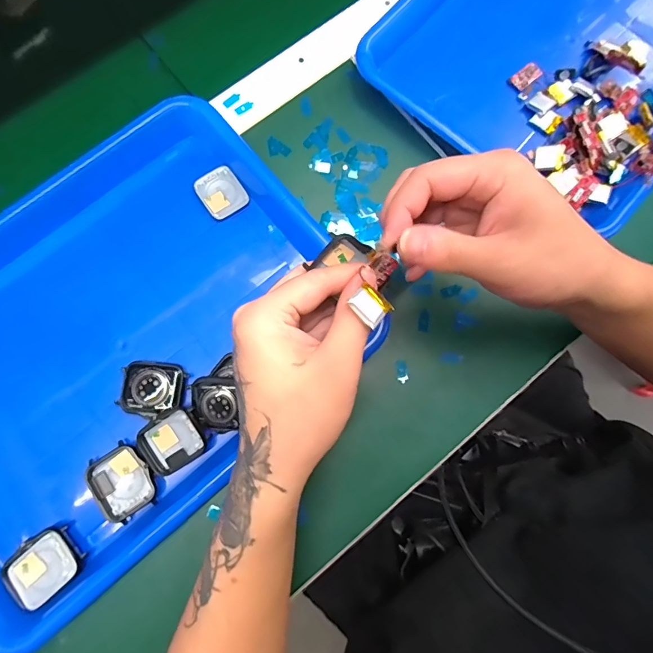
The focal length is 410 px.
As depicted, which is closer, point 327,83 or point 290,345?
point 290,345

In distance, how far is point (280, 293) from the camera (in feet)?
0.681

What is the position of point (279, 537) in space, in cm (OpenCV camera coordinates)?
(-2.5, 10.8, 21.5)

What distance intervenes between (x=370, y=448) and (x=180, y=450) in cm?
13.7

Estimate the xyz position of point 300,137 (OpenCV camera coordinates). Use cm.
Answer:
(-2.2, -15.9, 33.7)

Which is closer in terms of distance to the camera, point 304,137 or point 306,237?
point 306,237

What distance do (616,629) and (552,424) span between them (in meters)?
0.250

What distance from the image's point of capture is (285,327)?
0.202 meters

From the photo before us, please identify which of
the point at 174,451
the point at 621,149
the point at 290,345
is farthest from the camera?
the point at 621,149

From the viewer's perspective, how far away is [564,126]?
336 mm

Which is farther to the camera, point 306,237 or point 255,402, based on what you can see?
point 306,237

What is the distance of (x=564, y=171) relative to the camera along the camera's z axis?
1.080ft

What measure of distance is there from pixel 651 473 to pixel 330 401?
270mm

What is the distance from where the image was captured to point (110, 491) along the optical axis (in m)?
0.285

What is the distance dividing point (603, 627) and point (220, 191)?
39.2 centimetres

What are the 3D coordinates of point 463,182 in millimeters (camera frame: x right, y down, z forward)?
(70, -74, 210)

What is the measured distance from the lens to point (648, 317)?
24.4cm

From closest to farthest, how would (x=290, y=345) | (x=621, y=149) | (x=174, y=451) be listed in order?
(x=290, y=345) → (x=174, y=451) → (x=621, y=149)

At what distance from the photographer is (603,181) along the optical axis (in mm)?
334

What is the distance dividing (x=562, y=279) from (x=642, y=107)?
0.248m

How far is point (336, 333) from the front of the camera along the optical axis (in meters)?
0.209

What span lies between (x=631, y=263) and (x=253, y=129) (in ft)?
0.943

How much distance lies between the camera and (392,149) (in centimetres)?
34.1
